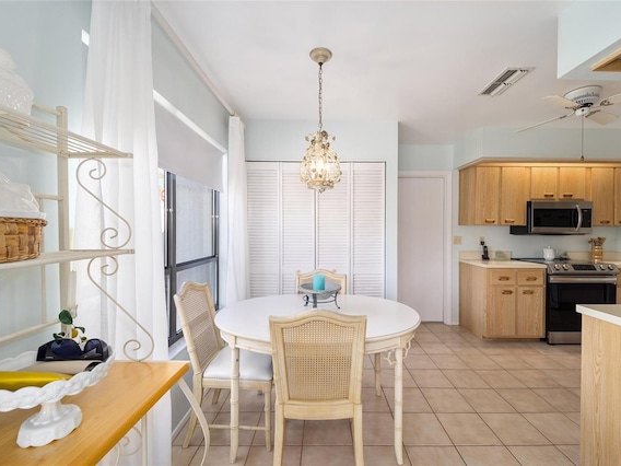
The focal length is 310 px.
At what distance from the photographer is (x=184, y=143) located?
234cm

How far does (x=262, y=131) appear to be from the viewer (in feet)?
11.6

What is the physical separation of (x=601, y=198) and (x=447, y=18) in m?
3.63

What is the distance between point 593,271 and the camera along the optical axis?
3.40 meters

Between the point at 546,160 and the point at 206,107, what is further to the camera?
the point at 546,160

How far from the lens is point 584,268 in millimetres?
3438

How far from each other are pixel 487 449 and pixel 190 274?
250 cm

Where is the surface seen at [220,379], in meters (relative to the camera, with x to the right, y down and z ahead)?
(-0.54, 0.88, 1.90)

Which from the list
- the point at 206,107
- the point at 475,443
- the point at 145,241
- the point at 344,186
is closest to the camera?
the point at 145,241

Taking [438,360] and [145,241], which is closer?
[145,241]

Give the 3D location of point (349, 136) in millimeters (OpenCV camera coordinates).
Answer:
(451, -1106, 3524)

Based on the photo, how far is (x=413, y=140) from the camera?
4.16m

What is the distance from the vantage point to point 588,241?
13.3 ft

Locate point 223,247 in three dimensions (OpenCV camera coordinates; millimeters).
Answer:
(-891, 152, 3263)

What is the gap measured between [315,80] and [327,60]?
372 mm

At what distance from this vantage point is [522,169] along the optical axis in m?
3.81

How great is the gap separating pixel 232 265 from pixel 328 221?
1167 millimetres

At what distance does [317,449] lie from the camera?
74.0 inches

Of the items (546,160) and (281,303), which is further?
(546,160)

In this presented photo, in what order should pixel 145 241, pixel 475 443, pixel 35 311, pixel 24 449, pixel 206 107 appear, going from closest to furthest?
pixel 24 449 → pixel 35 311 → pixel 145 241 → pixel 475 443 → pixel 206 107

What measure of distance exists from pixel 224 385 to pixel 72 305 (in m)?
1.03

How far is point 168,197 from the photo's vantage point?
2.35m

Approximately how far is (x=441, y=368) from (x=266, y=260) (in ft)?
6.99
